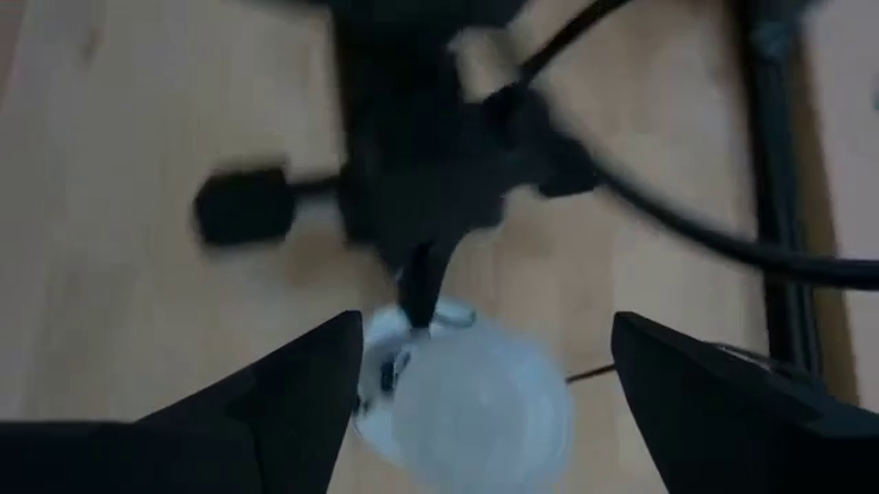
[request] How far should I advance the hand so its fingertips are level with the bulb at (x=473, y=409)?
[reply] 0.011 m
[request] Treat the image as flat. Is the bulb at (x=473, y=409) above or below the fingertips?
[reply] below
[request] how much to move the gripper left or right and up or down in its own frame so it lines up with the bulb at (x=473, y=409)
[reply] 0.002 m to the left and 0.035 m down
